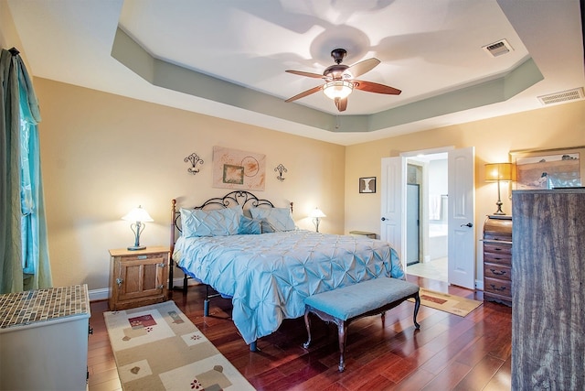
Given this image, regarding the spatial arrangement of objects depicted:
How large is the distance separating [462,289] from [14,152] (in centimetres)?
537

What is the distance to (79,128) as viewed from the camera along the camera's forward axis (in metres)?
3.41

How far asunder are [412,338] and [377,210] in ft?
11.0

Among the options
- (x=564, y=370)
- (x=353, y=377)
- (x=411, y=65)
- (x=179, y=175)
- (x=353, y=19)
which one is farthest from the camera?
(x=179, y=175)

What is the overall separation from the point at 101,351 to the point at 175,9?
117 inches

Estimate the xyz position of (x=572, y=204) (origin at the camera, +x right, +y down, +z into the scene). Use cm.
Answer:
(98, 3, 97)

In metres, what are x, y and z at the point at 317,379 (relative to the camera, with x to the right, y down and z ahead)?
(0.18, 1.34, 2.02)

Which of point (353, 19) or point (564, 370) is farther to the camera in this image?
point (353, 19)

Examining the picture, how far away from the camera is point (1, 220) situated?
5.70 ft

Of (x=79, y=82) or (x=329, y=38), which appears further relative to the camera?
(x=79, y=82)

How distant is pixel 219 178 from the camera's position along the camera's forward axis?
455 centimetres

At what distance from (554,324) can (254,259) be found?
1948mm

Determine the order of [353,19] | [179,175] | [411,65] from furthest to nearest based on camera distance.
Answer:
[179,175] → [411,65] → [353,19]

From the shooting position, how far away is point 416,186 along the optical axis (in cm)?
646

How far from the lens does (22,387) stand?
1219mm

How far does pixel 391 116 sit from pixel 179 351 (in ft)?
15.2

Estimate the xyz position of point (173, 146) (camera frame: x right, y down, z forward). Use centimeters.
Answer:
(-177, -72, 410)

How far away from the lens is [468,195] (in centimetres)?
434

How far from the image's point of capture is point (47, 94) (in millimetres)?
3234

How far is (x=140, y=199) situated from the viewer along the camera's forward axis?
12.5 feet

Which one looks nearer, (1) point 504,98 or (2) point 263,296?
(2) point 263,296

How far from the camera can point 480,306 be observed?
3.57 meters

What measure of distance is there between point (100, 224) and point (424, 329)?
13.2 feet
